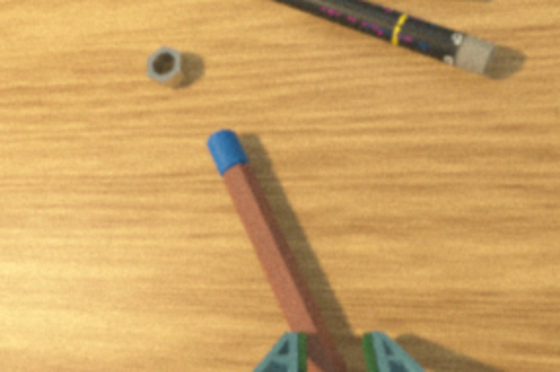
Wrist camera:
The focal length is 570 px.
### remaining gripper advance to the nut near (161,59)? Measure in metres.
Around 0.068 metres

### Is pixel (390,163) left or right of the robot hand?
Right

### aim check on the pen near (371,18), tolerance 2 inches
No

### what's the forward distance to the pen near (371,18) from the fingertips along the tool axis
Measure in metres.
Around 0.047 metres

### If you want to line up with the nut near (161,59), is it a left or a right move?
Left

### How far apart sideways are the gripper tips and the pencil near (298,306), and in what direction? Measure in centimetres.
1.0 centimetres left

